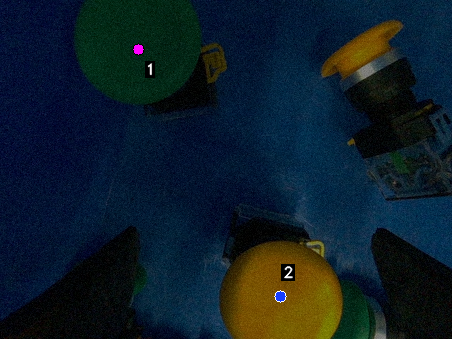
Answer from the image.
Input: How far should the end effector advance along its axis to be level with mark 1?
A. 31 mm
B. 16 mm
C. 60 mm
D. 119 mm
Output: B.
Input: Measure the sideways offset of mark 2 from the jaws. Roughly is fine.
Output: right 7 mm
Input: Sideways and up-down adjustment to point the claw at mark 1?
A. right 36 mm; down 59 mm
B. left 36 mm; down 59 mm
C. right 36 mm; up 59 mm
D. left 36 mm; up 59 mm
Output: D.
